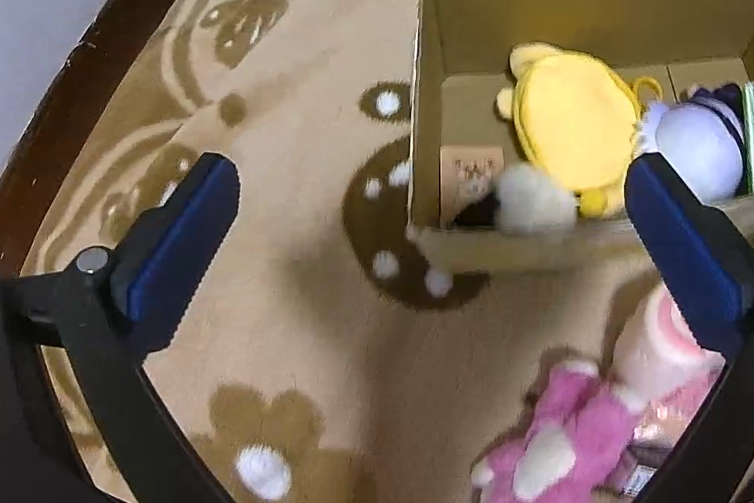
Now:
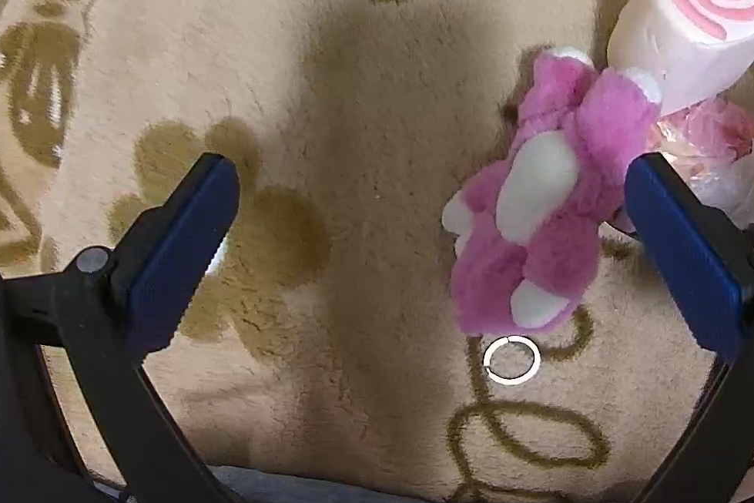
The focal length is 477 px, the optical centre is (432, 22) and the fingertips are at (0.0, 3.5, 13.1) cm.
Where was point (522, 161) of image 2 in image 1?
[535, 444]
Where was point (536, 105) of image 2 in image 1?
[548, 405]
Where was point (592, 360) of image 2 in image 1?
out of view
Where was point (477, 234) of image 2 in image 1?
[497, 490]
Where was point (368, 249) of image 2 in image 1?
[408, 497]
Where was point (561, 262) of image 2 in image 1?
out of view
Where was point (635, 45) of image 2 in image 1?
[630, 360]
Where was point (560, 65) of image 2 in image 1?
[569, 378]
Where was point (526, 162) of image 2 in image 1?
[538, 445]
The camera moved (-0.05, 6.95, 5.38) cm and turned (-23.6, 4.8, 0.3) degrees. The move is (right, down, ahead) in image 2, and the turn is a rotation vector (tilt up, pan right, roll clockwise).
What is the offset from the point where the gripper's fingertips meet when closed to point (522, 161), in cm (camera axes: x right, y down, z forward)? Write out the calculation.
Match in image 1: (535, 444)
Lens distortion: too large to triangulate
Estimated depth ~ 16.8 cm
Right of the camera ~ 3.3 cm
Down from the camera ~ 5.1 cm
From the fingertips = (right, down, depth) - fingertips = (3.3, 5.1, 16.8) - (0.0, 3.5, 13.1) = (3.3, 1.6, 3.7) cm
If I closed now, would that point be between the fingertips? no
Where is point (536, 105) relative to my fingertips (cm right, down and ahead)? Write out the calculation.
Match in image 1: (548, 405)
Lens distortion: too large to triangulate
Estimated depth ~ 17.8 cm
Right of the camera ~ 4.0 cm
Down from the camera ~ 3.2 cm
From the fingertips = (right, down, depth) - fingertips = (4.0, 3.2, 17.8) - (0.0, 3.5, 13.1) = (4.0, -0.3, 4.7) cm
If I closed now, would that point be between the fingertips? no
